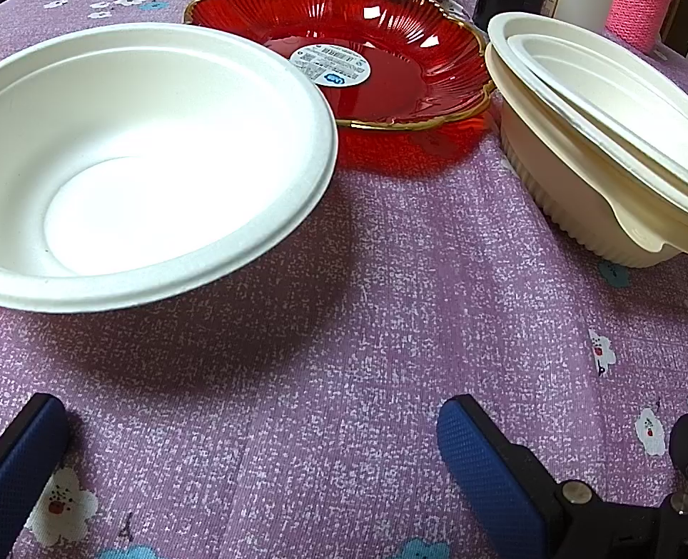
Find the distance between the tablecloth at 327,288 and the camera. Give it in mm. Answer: 138 mm or so.
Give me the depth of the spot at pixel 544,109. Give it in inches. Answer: Close to 5.2 in.
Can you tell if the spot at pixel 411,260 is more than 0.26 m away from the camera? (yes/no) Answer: no
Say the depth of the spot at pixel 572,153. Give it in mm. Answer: Estimated at 130 mm.
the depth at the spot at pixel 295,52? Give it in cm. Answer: 21.8 cm, roughly.
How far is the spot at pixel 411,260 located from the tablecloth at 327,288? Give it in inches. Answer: Somewhere around 1.3 in.
